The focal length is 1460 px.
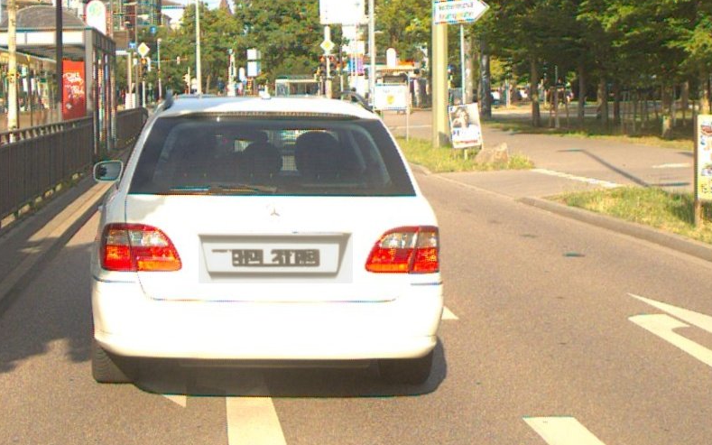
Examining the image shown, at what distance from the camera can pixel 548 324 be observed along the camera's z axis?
1000 centimetres

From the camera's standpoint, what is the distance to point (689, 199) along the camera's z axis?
18.9 metres

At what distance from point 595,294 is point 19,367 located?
16.2ft

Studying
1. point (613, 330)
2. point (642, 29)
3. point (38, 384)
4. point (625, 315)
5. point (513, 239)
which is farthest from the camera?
point (642, 29)

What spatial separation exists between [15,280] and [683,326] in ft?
15.8

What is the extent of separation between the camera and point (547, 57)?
47785 mm

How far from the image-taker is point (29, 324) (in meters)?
9.68

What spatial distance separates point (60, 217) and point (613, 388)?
9710 mm

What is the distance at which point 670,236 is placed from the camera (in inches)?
588

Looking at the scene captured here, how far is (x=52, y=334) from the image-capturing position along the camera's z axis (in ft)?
30.4

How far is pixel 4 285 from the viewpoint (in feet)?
34.7

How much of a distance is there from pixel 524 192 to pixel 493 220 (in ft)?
16.5

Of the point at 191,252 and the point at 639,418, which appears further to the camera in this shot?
the point at 639,418

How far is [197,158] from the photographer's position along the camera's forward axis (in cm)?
662

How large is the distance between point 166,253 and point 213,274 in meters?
0.24

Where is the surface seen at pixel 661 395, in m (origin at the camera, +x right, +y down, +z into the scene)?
(1.54, 0.83, 7.70)

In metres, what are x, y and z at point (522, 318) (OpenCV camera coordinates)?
(1.14, 0.62, 10.30)

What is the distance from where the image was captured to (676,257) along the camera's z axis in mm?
14029

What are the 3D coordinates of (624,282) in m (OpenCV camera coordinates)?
(2.15, 0.44, 12.06)

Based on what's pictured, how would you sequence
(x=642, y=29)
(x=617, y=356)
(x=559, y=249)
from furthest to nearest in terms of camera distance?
(x=642, y=29) → (x=559, y=249) → (x=617, y=356)

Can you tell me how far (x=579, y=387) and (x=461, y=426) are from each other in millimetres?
1256

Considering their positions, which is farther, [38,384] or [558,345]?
[558,345]

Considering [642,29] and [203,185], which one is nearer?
[203,185]
